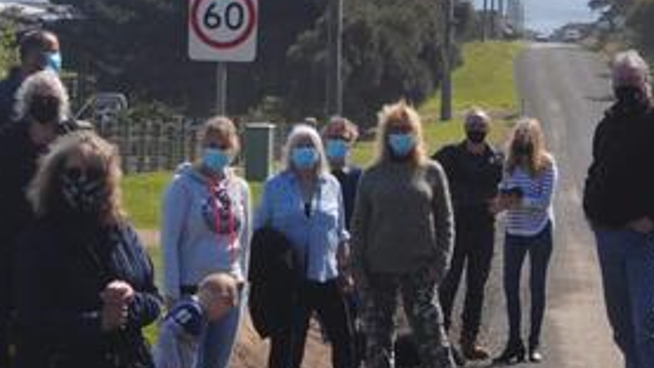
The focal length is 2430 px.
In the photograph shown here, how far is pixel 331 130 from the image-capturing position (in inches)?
655

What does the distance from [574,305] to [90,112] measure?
24839 millimetres

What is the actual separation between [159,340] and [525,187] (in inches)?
304

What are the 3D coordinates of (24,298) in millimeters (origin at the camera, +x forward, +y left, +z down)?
(9407, 1177, 446)

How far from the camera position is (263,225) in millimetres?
14993

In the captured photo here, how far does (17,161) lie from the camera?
493 inches

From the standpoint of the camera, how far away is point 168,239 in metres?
12.5

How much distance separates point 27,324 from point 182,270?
310 centimetres

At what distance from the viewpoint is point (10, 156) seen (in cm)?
1253

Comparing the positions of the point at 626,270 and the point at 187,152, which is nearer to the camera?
the point at 626,270

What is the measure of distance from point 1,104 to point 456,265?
5901 mm

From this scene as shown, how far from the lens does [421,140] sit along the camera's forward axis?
1478cm

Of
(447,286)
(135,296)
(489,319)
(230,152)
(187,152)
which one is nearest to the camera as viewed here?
(135,296)

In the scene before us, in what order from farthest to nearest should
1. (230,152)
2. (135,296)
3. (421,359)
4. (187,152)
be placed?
(187,152) > (421,359) > (230,152) > (135,296)

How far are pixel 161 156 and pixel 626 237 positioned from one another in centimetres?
4742

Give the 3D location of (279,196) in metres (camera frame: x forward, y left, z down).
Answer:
(14.87, 0.29, 0.08)

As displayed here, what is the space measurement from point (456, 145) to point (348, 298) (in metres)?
3.28

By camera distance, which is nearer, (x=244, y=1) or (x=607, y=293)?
(x=607, y=293)

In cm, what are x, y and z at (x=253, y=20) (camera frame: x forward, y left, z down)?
(1879, 57, -127)

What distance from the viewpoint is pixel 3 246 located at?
1292cm

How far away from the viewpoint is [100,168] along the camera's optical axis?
9329mm

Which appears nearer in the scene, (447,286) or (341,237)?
(341,237)

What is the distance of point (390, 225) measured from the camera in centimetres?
1459
